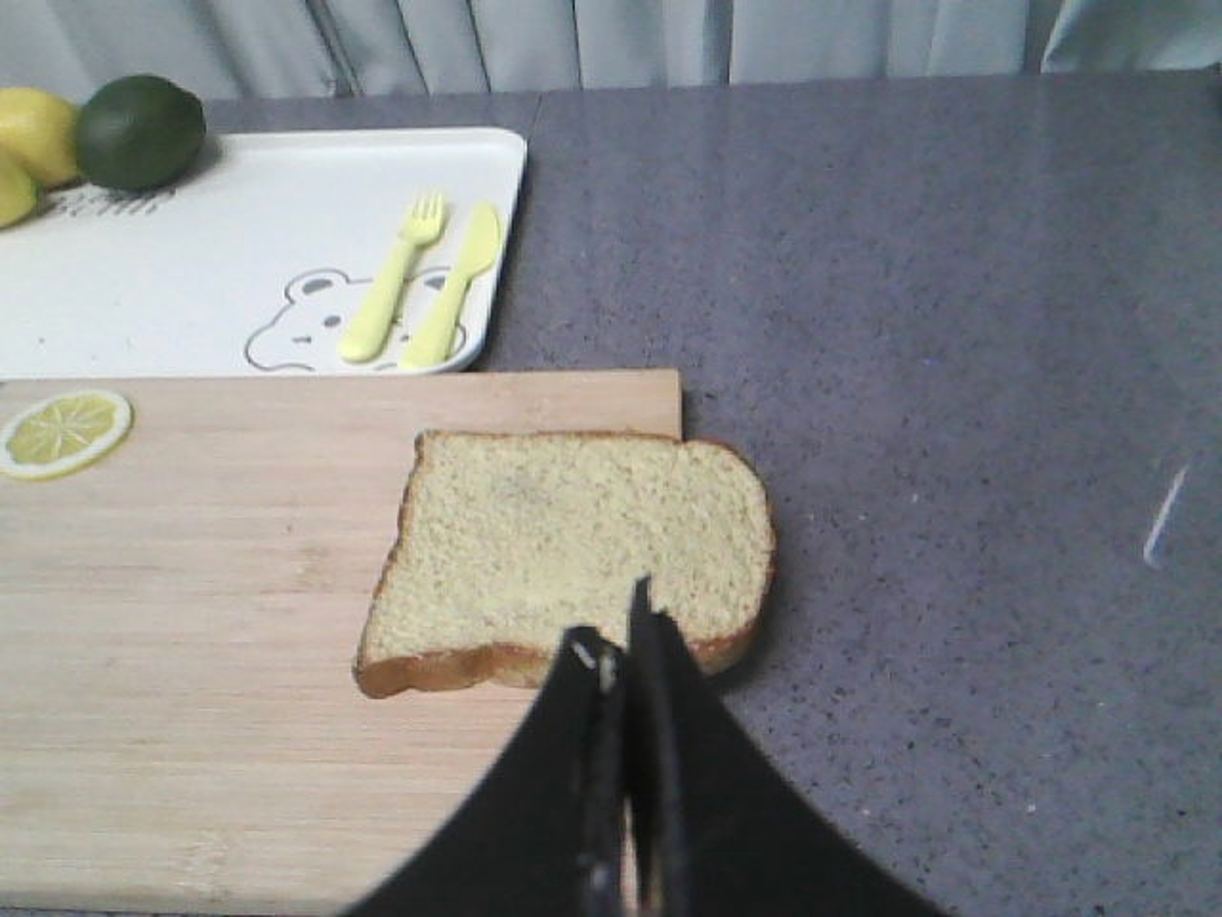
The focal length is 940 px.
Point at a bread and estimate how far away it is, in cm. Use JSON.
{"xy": [527, 533], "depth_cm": 35.1}
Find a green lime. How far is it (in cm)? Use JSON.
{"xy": [142, 128], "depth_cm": 59.2}
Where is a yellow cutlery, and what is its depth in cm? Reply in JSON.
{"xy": [430, 344], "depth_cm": 47.9}
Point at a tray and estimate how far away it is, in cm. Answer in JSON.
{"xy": [235, 272], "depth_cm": 54.8}
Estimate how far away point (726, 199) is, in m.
0.582
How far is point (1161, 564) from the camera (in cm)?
35.9
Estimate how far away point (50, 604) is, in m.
0.361
